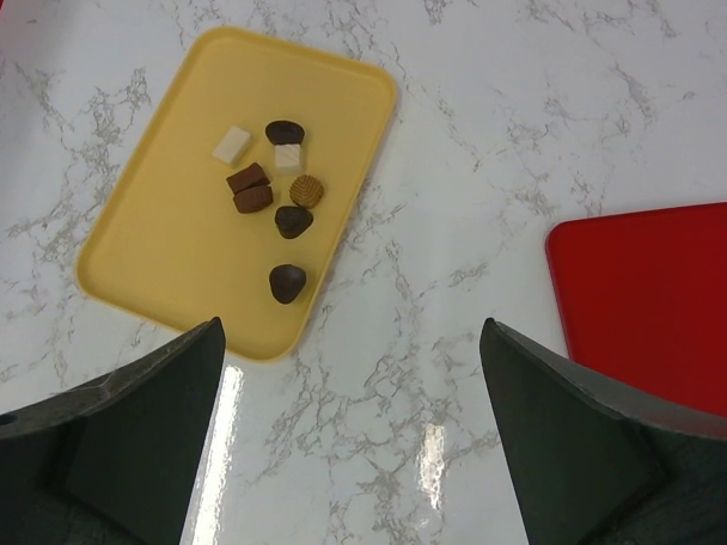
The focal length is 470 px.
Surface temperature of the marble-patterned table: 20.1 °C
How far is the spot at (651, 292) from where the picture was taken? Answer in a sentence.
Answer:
It's roughly 39.6 cm from the lens.
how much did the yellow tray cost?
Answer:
Can't tell the tray's price from the photo.
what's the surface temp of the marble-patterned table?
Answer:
The table surface is at 20.1 °C.
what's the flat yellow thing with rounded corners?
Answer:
a tray
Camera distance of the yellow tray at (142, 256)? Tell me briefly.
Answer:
Around 42.6 cm.
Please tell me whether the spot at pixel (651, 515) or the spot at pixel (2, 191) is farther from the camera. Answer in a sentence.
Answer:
That's the spot at pixel (2, 191).
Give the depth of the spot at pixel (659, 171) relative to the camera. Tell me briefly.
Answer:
Roughly 43.4 cm from the viewpoint.
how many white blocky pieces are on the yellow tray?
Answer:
two
